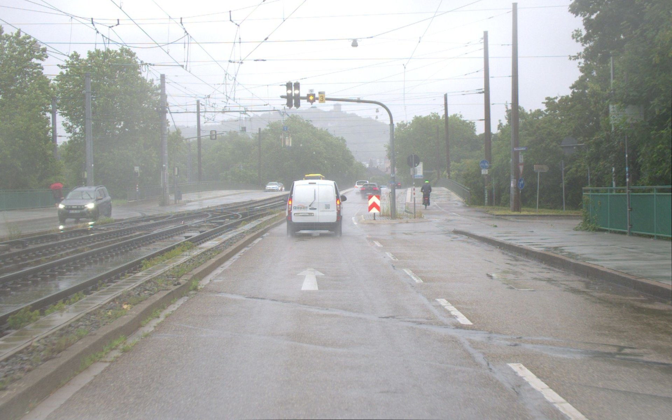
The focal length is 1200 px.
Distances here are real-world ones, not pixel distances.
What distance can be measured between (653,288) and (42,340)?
9592mm

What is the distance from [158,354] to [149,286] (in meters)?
5.68

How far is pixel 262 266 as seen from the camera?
74.8 ft

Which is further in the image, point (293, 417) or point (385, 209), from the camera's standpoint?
point (385, 209)

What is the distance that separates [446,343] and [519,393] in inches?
102

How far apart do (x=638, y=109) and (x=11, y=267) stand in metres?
17.0

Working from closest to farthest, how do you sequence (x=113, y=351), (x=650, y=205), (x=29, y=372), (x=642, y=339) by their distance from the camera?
(x=29, y=372) < (x=113, y=351) < (x=642, y=339) < (x=650, y=205)

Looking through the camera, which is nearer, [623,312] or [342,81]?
[623,312]

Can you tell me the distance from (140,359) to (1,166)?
67658mm

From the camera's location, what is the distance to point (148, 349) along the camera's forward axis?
36.5ft

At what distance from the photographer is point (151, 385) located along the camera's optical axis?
930cm

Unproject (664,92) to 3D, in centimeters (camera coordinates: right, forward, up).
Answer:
(838, 3043, 285)

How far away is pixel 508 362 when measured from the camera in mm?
10603

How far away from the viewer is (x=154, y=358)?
418 inches

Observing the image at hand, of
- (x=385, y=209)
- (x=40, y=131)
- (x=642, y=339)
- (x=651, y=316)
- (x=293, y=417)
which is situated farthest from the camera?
(x=40, y=131)

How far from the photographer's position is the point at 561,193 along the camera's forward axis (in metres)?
74.4

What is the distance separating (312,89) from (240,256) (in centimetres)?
2846

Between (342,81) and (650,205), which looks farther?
(342,81)

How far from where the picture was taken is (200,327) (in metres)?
13.0

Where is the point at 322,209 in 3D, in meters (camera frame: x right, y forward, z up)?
(-0.36, 36.86, -0.12)

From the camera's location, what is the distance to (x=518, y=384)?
928cm

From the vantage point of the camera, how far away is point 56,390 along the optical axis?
28.5 ft

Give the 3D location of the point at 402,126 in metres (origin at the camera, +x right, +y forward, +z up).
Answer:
(3.10, 53.98, 3.52)
